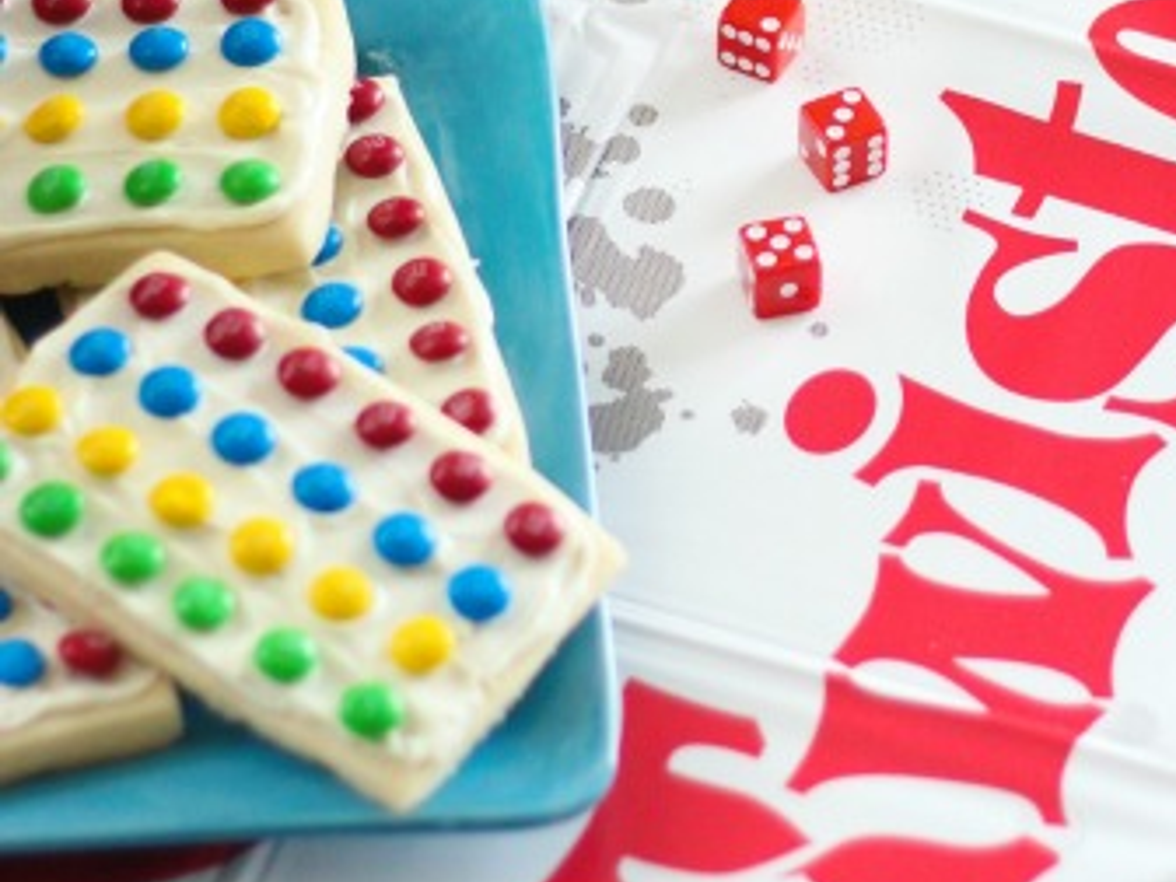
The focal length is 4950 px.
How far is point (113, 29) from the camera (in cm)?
102.1
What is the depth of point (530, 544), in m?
0.95
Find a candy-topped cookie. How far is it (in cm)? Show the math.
Position in the image: (404, 274)
Opposite edges: (348, 92), (512, 453)
Span in pixels = sqrt((512 - 348)^2 + (453 - 92)^2) = 397 px
Real span: about 8.0 cm
Depth = focal length * real span / span in pixels = 4950 * 8.0 / 397 = 99.7 cm
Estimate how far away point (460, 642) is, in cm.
94.0
